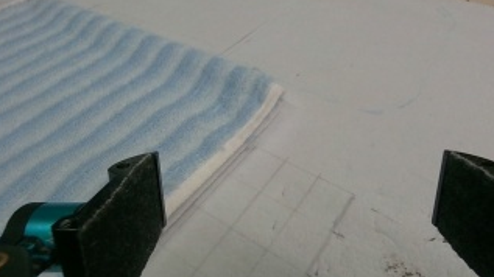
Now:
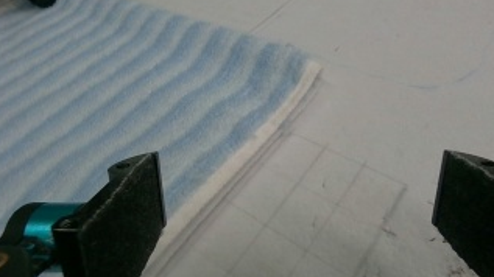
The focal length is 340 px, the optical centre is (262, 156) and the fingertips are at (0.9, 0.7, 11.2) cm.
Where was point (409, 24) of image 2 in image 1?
[360, 56]
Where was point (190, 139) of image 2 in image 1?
[164, 149]
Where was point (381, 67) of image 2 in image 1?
[335, 92]
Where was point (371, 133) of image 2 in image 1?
[326, 149]
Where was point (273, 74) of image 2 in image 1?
[241, 94]
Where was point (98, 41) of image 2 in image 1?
[73, 54]
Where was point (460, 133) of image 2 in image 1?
[400, 151]
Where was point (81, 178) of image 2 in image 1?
[57, 182]
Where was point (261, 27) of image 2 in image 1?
[229, 51]
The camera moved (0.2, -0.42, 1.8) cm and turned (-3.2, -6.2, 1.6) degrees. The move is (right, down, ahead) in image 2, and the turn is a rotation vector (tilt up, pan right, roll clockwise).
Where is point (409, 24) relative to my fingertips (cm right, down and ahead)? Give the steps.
Match in image 1: (360, 56)
Lens distortion: small
With the camera's turn undone = (360, 56) rotated by (3.2, 6.2, -1.6) degrees = (400, 27)
Shift in x = 400 - 409 = -9 px, too small to triangulate
Depth ≈ 21.5 cm
Right of the camera ≈ 9.3 cm
Down from the camera ≈ -8.5 cm
From the fingertips = (right, down, depth) - fingertips = (9.3, -8.5, 21.5) - (0.9, 0.7, 11.2) = (8.4, -9.2, 10.3) cm
Between the fingers? no
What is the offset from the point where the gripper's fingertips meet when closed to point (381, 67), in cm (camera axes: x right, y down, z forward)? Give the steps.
Match in image 1: (335, 92)
Lens distortion: small
With the camera's turn undone = (335, 92) rotated by (3.2, 6.2, -1.6) degrees = (374, 67)
Shift in x = 374 - 381 = -7 px, too small to triangulate
Depth ≈ 19.2 cm
Right of the camera = (x - centre x) · depth / focal length = (381 - 262) · 19.2 / 340 = 6.7 cm
Down from the camera = (y - centre y) · depth / focal length = (67 - 156) · 19.2 / 340 = -5.0 cm
From the fingertips = (right, down, depth) - fingertips = (6.7, -5.0, 19.2) - (0.9, 0.7, 11.2) = (5.8, -5.7, 8.0) cm
Between the fingers? no
